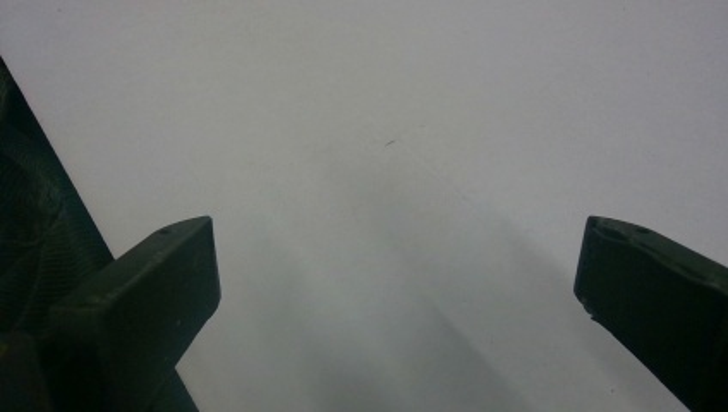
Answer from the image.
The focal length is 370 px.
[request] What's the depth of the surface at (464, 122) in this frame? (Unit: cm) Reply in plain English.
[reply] Roughly 18.5 cm from the viewpoint.
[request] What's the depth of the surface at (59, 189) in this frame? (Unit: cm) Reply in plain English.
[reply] Roughly 16.4 cm from the viewpoint.
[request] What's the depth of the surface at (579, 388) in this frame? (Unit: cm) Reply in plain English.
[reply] Roughly 12.4 cm from the viewpoint.
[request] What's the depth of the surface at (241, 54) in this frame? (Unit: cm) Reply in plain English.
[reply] Roughly 21.1 cm from the viewpoint.
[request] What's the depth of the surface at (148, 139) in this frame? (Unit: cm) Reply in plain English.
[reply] Roughly 17.9 cm from the viewpoint.
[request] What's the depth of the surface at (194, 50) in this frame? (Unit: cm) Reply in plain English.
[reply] Roughly 21.3 cm from the viewpoint.
